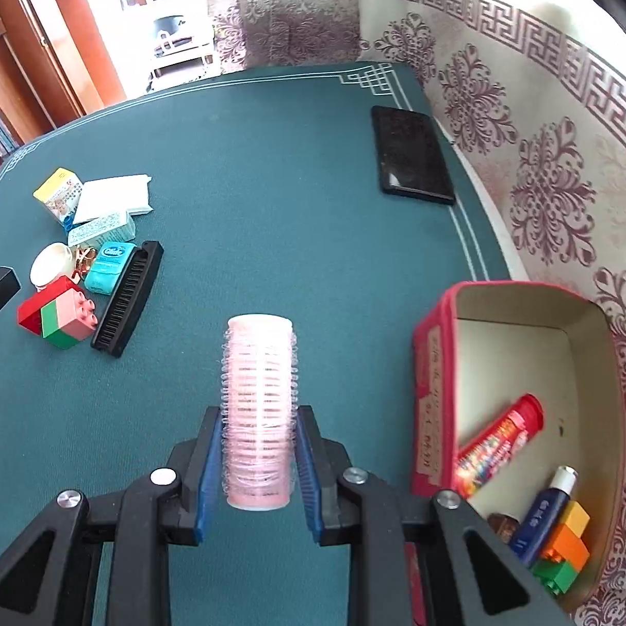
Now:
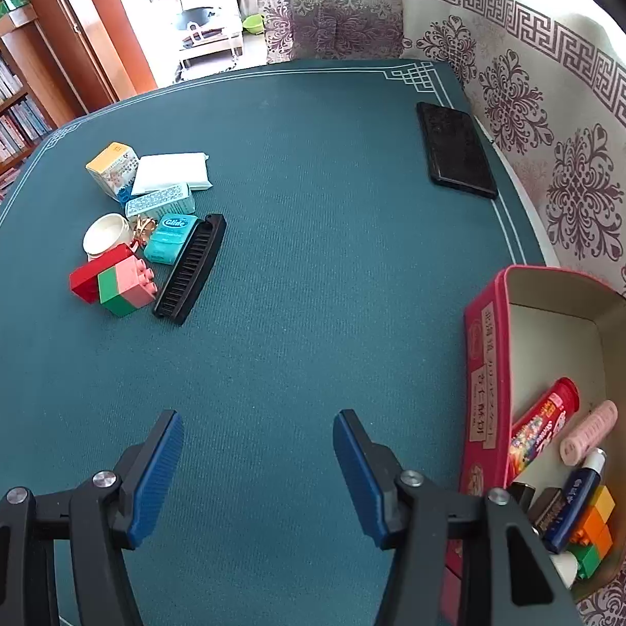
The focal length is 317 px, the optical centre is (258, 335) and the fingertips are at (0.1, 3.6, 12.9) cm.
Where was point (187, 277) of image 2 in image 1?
[122, 308]
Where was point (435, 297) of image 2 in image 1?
[382, 319]
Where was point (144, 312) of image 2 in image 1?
[85, 345]
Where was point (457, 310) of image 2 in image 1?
[405, 331]
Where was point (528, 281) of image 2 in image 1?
[483, 296]
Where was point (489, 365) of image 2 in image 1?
[434, 394]
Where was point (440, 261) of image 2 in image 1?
[389, 277]
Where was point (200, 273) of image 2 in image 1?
[135, 304]
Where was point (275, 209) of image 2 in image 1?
[217, 230]
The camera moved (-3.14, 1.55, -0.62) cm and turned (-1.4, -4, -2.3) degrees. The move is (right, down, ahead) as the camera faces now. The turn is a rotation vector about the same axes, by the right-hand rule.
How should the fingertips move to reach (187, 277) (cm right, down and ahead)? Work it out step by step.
In image 1: (122, 308)
Lens distortion: too large to triangulate
Depth ≈ 24.7 cm
Right of the camera ≈ -5.7 cm
Down from the camera ≈ -4.7 cm
Offset = (right, down, depth) − fingertips = (-5.7, -4.7, 24.7) − (0.1, 3.6, 12.9) = (-5.8, -8.3, 11.8) cm
Is that point where the fingertips would close? no
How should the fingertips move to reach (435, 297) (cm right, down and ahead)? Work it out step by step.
In image 1: (382, 319)
Lens distortion: too large to triangulate
Depth ≈ 21.3 cm
Right of the camera ≈ 13.5 cm
Down from the camera ≈ -2.9 cm
Offset = (right, down, depth) − fingertips = (13.5, -2.9, 21.3) − (0.1, 3.6, 12.9) = (13.4, -6.5, 8.4) cm
Is that point where the fingertips would close? no
